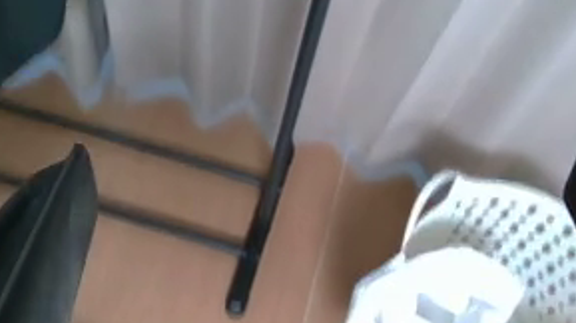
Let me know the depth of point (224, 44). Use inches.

49.2in from the camera.

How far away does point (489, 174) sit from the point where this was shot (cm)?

136.6cm.

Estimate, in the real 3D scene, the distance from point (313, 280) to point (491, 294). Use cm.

I get 41.1cm.

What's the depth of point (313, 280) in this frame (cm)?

It's 129.0cm away.

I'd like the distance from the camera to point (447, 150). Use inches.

It's roughly 53.3in from the lens.

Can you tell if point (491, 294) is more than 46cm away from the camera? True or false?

True.

